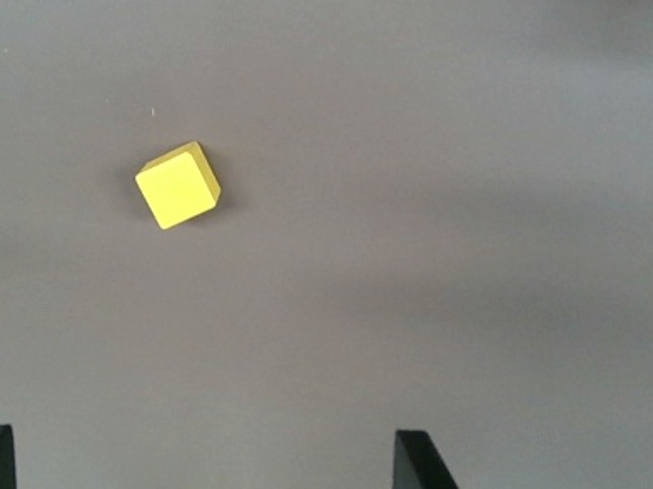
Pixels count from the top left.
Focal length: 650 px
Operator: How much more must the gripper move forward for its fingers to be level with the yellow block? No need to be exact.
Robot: 352 millimetres
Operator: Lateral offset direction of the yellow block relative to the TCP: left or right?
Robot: left
